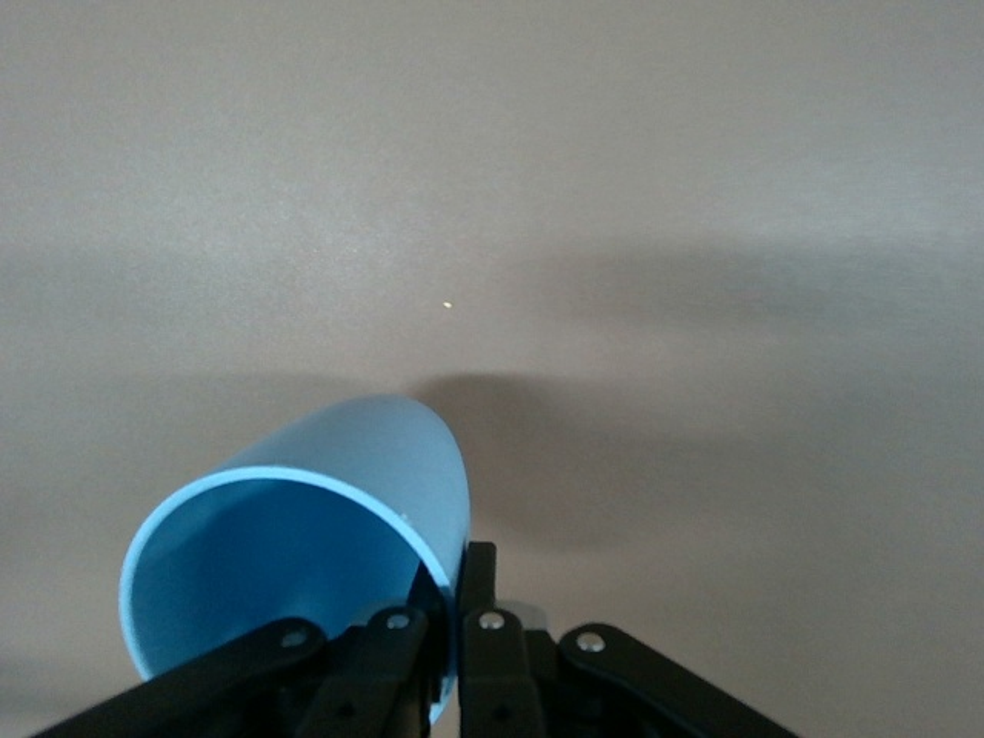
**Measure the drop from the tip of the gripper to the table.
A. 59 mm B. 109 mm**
B

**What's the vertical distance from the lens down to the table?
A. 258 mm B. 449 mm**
A

